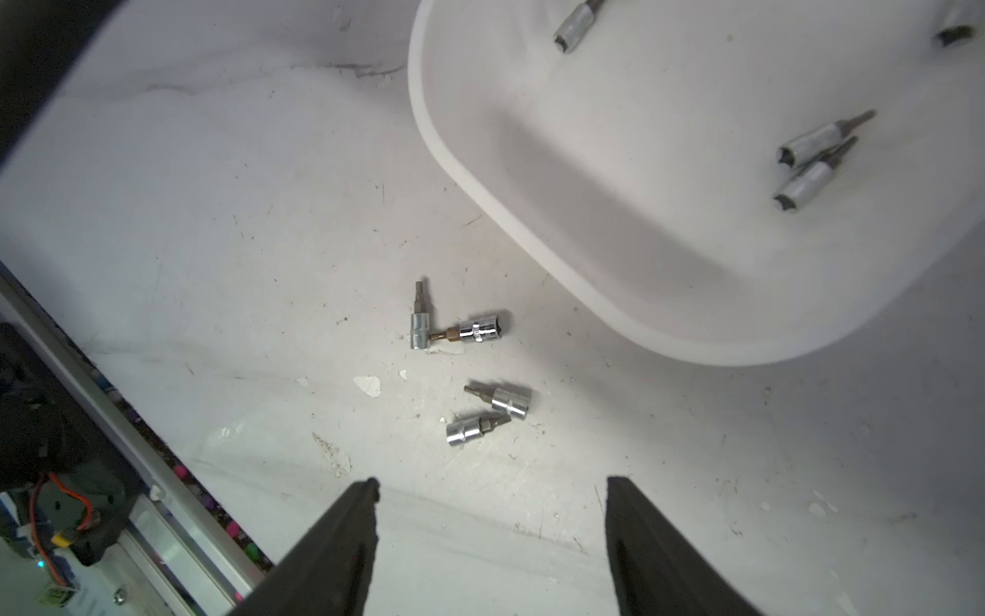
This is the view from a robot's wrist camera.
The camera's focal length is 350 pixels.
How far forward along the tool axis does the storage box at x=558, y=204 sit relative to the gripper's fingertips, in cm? About 11.1 cm, forward only.
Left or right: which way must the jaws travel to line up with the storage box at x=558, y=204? It's right for the storage box at x=558, y=204.
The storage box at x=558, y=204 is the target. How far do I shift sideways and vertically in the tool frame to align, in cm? It's 3.4 cm to the right and 5.2 cm up.
